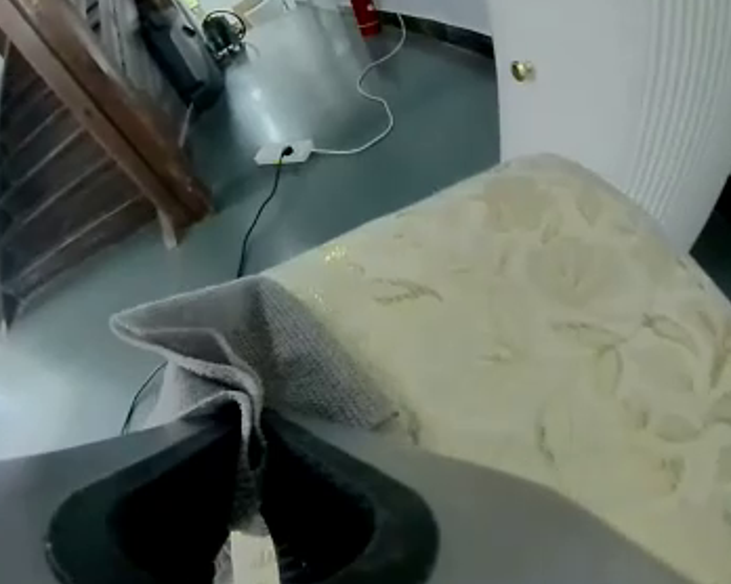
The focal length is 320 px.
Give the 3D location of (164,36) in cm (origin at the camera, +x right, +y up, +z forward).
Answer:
(-107.4, 150.9, 122.8)

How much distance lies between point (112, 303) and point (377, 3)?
2.117 meters

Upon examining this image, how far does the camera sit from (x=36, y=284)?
3.230 ft

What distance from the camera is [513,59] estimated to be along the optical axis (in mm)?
341

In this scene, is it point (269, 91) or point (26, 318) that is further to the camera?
point (269, 91)

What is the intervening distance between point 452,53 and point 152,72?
59.51 inches

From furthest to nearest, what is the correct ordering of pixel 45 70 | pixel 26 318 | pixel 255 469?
pixel 26 318
pixel 45 70
pixel 255 469

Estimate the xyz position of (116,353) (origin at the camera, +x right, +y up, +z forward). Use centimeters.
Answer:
(-69.3, -20.8, 72.6)

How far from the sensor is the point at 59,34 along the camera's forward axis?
0.367m

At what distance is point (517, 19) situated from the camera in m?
0.291

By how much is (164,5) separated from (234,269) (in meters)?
2.400

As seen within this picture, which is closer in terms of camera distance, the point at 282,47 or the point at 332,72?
the point at 332,72

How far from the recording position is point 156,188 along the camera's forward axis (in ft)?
2.639

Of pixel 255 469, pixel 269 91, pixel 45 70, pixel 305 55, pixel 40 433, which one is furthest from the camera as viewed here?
pixel 305 55

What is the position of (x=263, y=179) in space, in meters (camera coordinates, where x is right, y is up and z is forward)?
(-0.338, 0.389, 1.008)

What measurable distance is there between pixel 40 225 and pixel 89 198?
1.172ft

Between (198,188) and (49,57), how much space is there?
606 mm

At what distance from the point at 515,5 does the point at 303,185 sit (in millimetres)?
765

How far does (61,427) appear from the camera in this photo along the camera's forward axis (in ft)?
2.047

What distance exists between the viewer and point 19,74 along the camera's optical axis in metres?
0.952

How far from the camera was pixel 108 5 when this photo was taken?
71.2 cm

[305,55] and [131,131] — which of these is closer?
[131,131]

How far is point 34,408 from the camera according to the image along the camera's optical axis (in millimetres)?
672
